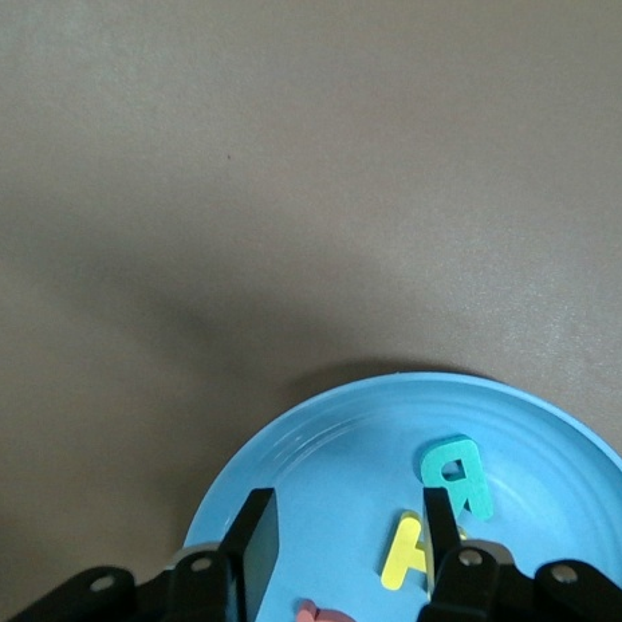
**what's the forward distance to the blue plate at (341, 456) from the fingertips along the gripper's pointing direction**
4.9 cm.

